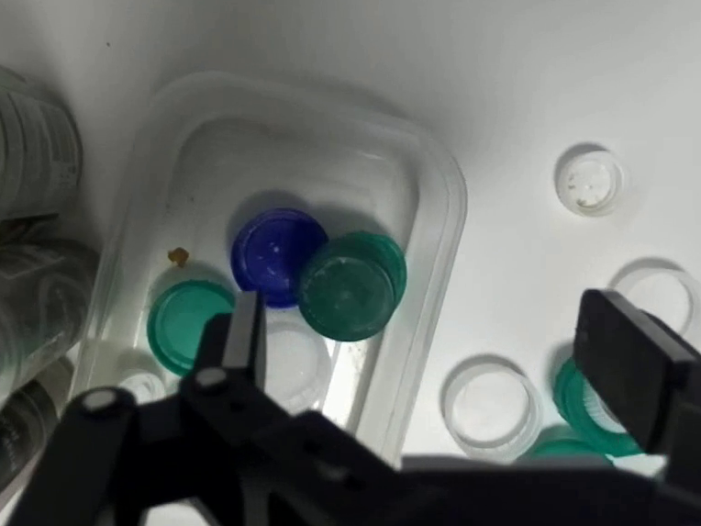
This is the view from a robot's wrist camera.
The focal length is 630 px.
**Question:** What distance is the bowl @ [292, 146] from the camera at? Tell me briefly.
**Answer:** Depth: 25.7 cm.

**Question:** What distance is point [28, 352] from the camera at? Tell me briefly.
**Answer:** Depth: 16.9 cm.

**Question:** What distance is point [17, 213] from the camera at? Tell me briefly.
**Answer:** Depth: 19.8 cm.

**Question:** What distance is the pale cap @ [297, 361] from the camera at? Tell me briefly.
**Answer:** Depth: 26.3 cm.

